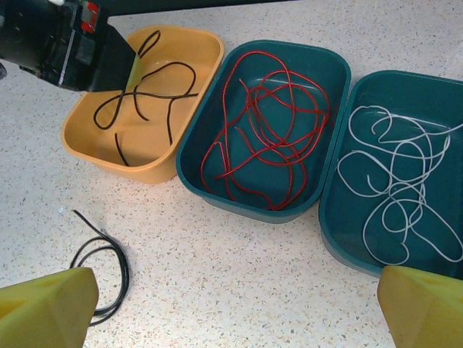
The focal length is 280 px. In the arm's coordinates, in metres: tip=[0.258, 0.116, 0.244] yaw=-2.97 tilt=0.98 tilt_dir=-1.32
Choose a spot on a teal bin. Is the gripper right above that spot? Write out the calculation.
Teal bin: at (320, 64)
Spot straight below the gripper: (262, 318)
Gap right in the picture: about 0.099 m
Gap up in the picture: about 0.307 m
Picture right, in the arm's axes = (cos(yaw), sin(yaw)) = (cos(-2.97), sin(-2.97)) = (-0.985, -0.171)
Picture up, in the arm's axes = (-sin(yaw), cos(yaw)) = (0.171, -0.985)
Move = gap right * picture right + gap up * picture up = 0.099 * (-0.985, -0.171) + 0.307 * (0.171, -0.985) = (-0.045, -0.319) m
Target = tip + move = (0.258, 0.116) + (-0.045, -0.319) = (0.213, -0.203) m
Distance to move = sqrt((-0.045)^2 + (-0.319)^2) = 0.322 m
Lined up (within 0.02 m)? 0.322 >= 0.02, so no
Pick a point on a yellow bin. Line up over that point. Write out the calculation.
Yellow bin: at (129, 134)
Spot straight below the gripper: (262, 318)
Gap right in the picture: about -0.185 m
Gap up in the picture: about 0.247 m
Picture right, in the arm's axes = (cos(yaw), sin(yaw)) = (cos(-2.97), sin(-2.97)) = (-0.985, -0.171)
Picture up, in the arm's axes = (-sin(yaw), cos(yaw)) = (0.171, -0.985)
Move = gap right * picture right + gap up * picture up = -0.185 * (-0.985, -0.171) + 0.247 * (0.171, -0.985) = (0.224, -0.212) m
Target = tip + move = (0.258, 0.116) + (0.224, -0.212) = (0.482, -0.096) m
Distance to move = sqrt(0.224^2 + (-0.212)^2) = 0.308 m
Lined up before moving (within 0.02 m)? 0.308 >= 0.02, so no
